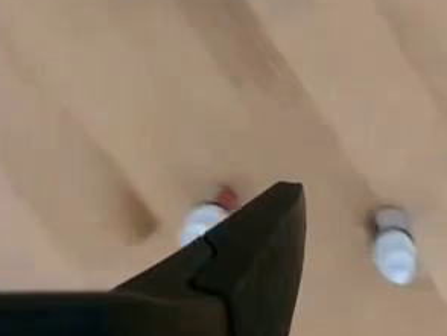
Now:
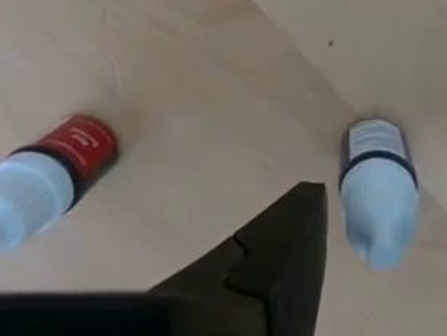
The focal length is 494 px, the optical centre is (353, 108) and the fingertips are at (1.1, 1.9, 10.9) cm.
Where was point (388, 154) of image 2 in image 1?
[402, 228]
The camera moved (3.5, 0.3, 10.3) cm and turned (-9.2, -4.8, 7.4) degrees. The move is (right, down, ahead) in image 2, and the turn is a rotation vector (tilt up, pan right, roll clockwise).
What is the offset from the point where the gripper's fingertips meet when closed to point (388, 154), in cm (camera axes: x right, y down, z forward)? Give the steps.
Same point in image 1: (402, 228)
Lens distortion: small
Without the rotation = (402, 228) rotated by (9.2, 4.8, -7.4) degrees = (452, 138)
Shift in x = 452 − 388 = 64 px
Pixels from centre = 452 − 353 = 99 px
Depth = (focal length × move right − pixels from centre × move ahead) / shift = (494 × 3.5 − 99 × 10.3) / 64 = (1729 − 1019.7) / 64 = 709.3 / 64 = 11.1 cm
Right of the camera = (x − centre x) × depth / focal length = (388 − 353) × 11.1 / 494 = 0.8 cm
Down from the camera = (y − centre y) × depth / focal length = (154 − 108) × 11.1 / 494 = 1.0 cm
From the fingertips = (right, down, depth) − fingertips = (0.8, 1.0, 11.1) − (1.1, 1.9, 10.9) = (-0.3, -0.9, 0.2) cm
Would closing now pinch that exact spot? yes
